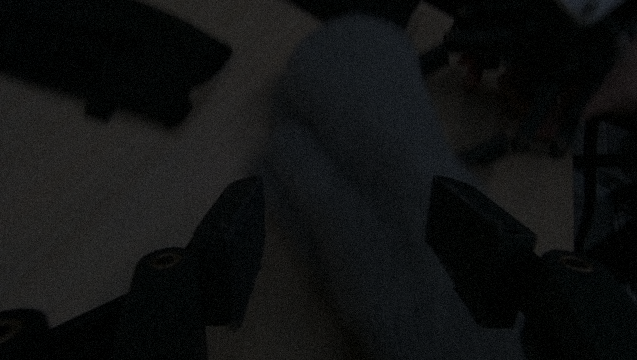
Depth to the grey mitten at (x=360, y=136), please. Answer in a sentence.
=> The image puts the grey mitten at (x=360, y=136) at a depth of 17.4 cm.
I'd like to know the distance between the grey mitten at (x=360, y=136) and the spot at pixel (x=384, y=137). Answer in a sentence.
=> Measured in 3D, the distance from the grey mitten at (x=360, y=136) to the spot at pixel (x=384, y=137) is 1.2 cm.
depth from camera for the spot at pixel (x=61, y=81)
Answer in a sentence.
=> Measured from the camera, the spot at pixel (x=61, y=81) is 19.5 cm away.
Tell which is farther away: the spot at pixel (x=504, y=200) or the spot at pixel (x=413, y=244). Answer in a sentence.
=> In terms of distance to the camera, between the spot at pixel (x=504, y=200) and the spot at pixel (x=413, y=244) the larger belongs to the spot at pixel (x=504, y=200).
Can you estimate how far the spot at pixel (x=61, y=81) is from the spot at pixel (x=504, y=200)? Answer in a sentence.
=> The straight-line distance between the spot at pixel (x=504, y=200) and the spot at pixel (x=61, y=81) is 31.3 cm.
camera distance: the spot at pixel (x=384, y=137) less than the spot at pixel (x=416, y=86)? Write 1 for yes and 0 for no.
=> 1
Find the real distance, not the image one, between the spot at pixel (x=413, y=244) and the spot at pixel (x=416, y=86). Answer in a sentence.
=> A straight line from the spot at pixel (x=413, y=244) to the spot at pixel (x=416, y=86) would be 9.7 cm long.
